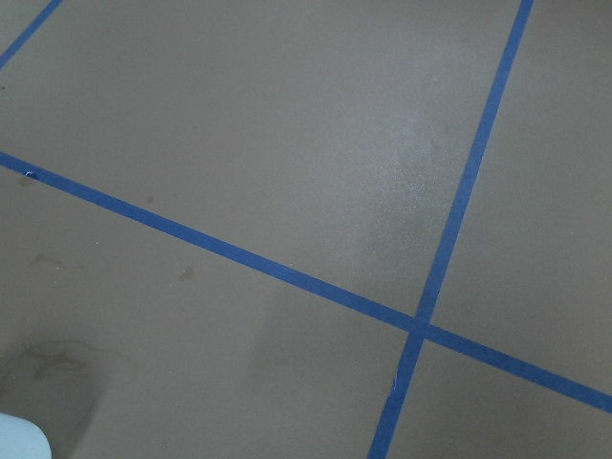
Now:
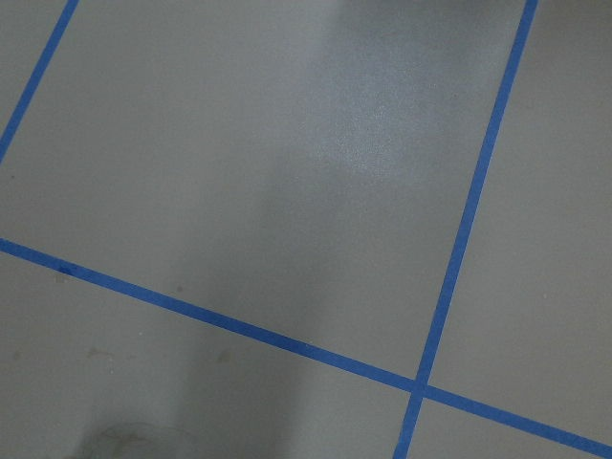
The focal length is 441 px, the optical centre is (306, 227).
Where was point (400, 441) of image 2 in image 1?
[393, 390]
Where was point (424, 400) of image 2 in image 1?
[424, 341]
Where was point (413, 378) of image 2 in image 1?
[412, 315]
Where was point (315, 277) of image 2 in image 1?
[302, 199]
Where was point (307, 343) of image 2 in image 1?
[287, 267]
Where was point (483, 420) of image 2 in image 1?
[501, 372]
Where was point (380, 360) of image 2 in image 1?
[372, 292]
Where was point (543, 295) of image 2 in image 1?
[568, 235]
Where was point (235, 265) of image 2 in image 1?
[216, 181]
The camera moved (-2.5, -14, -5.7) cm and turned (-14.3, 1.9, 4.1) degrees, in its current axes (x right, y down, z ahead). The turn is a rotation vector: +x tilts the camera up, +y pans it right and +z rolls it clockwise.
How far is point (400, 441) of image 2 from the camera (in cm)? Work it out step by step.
In image 1: (393, 390)
Lens distortion: small
With the camera's turn undone = (393, 390) rotated by (14.3, -1.9, -4.1) degrees = (380, 267)
Shift in y = 267 − 441 = -174 px
Pixels from centre = 267 − 227 = 40 px
Depth = (focal length × move down − pixels from centre × move ahead) / shift = (441 × (-14) − 40 × (-5.7)) / (-174) = (-6174 − (-228)) / (-174) = -5946 / (-174) = 34.2 cm
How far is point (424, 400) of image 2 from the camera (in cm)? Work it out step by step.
In image 1: (424, 341)
Lens distortion: small
With the camera's turn undone = (424, 341) rotated by (14.3, -1.9, -4.1) degrees = (409, 220)
Shift in y = 220 − 400 = -180 px
Pixels from centre = 220 − 227 = -7 px
Depth = (focal length × move down − pixels from centre × move ahead) / shift = (441 × (-14) − (-7) × (-5.7)) / (-180) = (-6174 − 39.9) / (-180) = -6213.9 / (-180) = 34.5 cm
